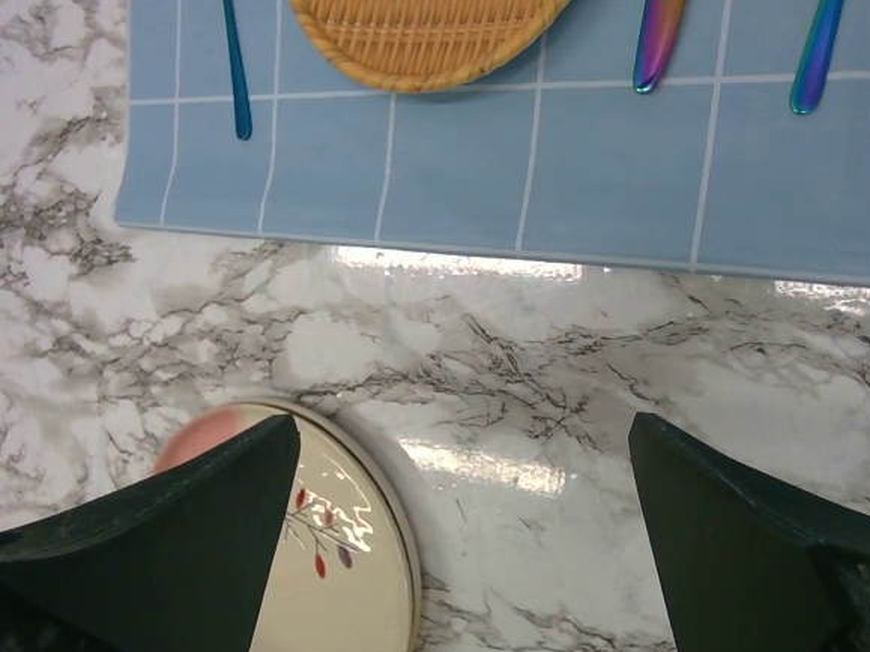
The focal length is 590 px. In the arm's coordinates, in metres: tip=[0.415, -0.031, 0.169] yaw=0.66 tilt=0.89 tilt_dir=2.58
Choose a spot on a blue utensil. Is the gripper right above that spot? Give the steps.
Blue utensil: at (242, 99)
Spot straight below the gripper: (594, 374)
Gap right in the image ≈ -0.213 m
Gap up in the image ≈ 0.163 m
Image right, in the arm's axes = (cos(yaw), sin(yaw)) = (cos(0.66), sin(0.66)) = (0.790, 0.613)
Image up, in the arm's axes = (-sin(yaw), cos(yaw)) = (-0.613, 0.790)
Move = gap right × image right + gap up × image up = -0.213 × (0.790, 0.613) + 0.163 × (-0.613, 0.790) = (-0.268, -0.002) m
Goal = tip + move = (0.415, -0.031) + (-0.268, -0.002) = (0.147, -0.033) m
Distance to move = √((-0.268)² + (-0.002)²) = 0.268 m
Lined up (within 0.02 m)? 0.268 ≥ 0.02, so no
